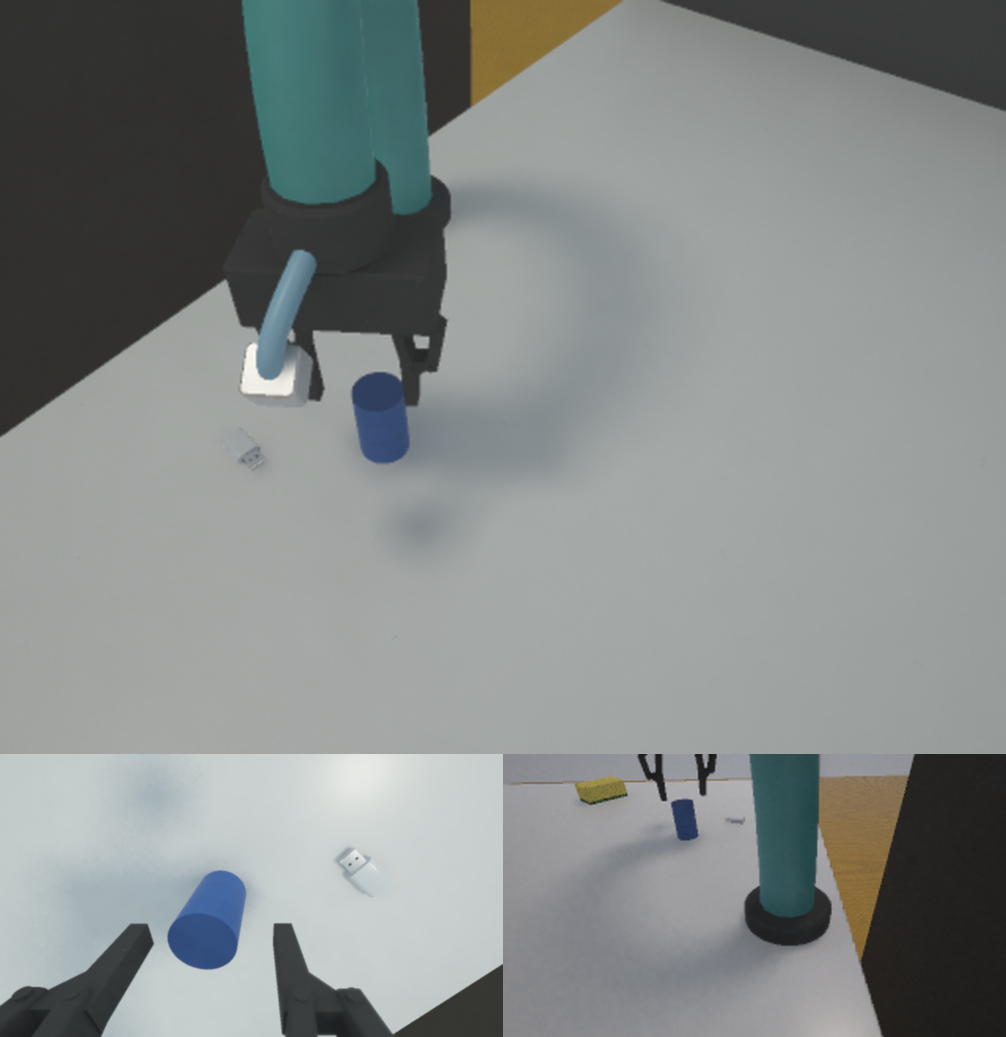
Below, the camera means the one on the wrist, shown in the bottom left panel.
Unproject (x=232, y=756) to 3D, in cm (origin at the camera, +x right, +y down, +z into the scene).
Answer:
(-1.0, -7.8, 12.1)

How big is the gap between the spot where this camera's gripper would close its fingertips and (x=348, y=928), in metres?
0.117

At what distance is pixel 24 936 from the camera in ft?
0.623

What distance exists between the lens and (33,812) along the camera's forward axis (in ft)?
0.462

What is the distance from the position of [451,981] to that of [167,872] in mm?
254

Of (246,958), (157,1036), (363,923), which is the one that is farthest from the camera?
(157,1036)

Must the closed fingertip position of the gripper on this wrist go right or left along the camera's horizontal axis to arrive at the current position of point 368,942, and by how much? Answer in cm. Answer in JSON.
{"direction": "right", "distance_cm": 11.3}

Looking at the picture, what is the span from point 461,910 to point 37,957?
35.8cm

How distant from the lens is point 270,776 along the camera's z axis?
0.125 meters

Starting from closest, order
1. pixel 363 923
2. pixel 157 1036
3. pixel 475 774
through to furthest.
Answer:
pixel 475 774, pixel 363 923, pixel 157 1036

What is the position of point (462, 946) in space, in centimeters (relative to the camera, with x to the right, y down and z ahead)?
(16.7, 4.0, 17.0)

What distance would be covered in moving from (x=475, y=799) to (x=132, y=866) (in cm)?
22.0

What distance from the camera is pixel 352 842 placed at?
13.9cm

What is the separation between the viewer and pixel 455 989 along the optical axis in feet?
0.626

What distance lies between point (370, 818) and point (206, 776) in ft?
0.334

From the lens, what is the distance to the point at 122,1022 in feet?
0.785

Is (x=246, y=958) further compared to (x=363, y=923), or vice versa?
(x=246, y=958)

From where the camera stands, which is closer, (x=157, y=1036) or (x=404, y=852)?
(x=404, y=852)

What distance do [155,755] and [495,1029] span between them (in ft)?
1.962

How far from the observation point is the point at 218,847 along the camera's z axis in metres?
0.145

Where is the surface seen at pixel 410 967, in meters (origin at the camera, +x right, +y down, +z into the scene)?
(0.135, 0.061, 0.182)

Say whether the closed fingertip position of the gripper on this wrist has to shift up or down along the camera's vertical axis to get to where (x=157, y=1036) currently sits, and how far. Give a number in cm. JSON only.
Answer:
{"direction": "down", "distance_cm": 14.5}

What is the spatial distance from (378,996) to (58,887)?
28.8cm

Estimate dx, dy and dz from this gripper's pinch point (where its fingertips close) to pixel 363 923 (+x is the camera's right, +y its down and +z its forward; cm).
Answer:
(10.5, 0.4, 6.6)

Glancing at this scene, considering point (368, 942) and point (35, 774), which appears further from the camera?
point (368, 942)

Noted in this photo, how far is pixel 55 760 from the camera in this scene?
126mm

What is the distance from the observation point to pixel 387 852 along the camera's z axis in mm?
140
